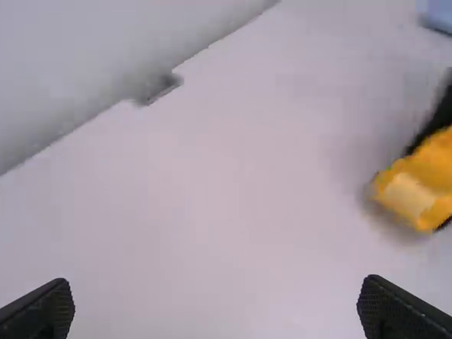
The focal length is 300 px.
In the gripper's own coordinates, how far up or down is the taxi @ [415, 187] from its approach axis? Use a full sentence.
For the arm to point straight at the taxi @ [415, 187], its up/down shift in the end effector's frame is 2.6 centimetres down.
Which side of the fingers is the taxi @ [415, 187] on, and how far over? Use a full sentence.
The lateral offset of the taxi @ [415, 187] from the gripper fingertips is 15.0 centimetres right.
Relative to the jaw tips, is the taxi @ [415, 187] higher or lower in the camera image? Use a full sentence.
The taxi @ [415, 187] is higher in the camera image.
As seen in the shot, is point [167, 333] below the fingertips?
Yes.
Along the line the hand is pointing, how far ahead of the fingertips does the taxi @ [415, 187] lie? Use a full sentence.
Along the gripper's pointing direction, the taxi @ [415, 187] lies ahead of the fingertips by 12.9 centimetres.
